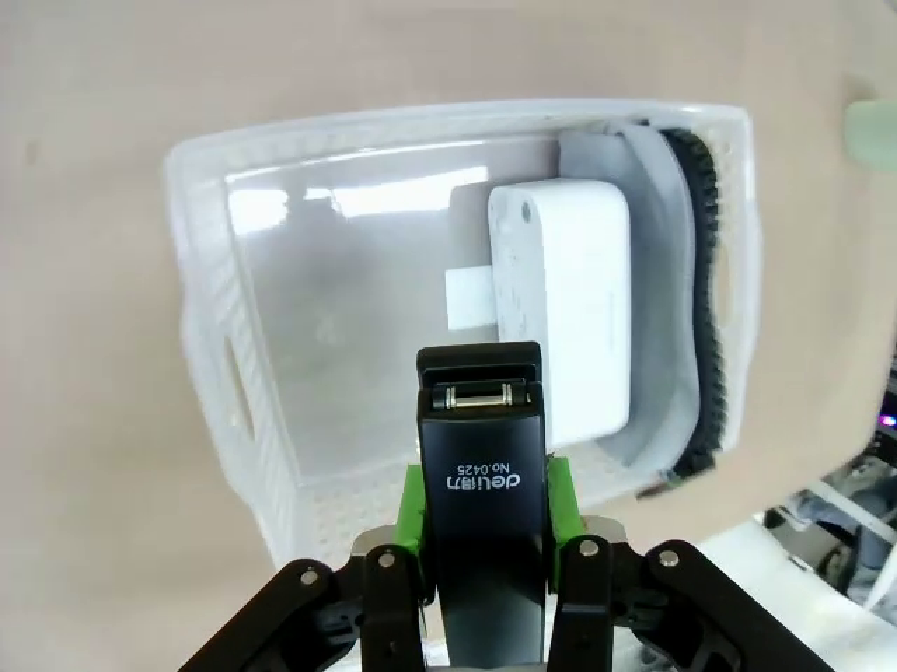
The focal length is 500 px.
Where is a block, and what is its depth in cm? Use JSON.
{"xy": [562, 308], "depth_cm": 22.7}
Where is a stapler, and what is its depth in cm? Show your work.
Position in the image: (481, 462)
Opposite edges: (426, 509), (546, 501)
Size in pixels = √((546 - 426)² + (509 - 501)²) = 120 px
Actual size ≈ 2.9 cm
Depth = focal length × actual size / size in pixels = 500 × 2.9 / 120 = 12.1 cm
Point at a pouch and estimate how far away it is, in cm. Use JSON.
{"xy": [660, 170], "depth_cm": 20.8}
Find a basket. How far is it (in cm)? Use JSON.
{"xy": [210, 364], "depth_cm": 18.9}
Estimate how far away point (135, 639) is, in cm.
29.6
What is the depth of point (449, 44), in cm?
24.0
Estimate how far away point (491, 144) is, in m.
0.266
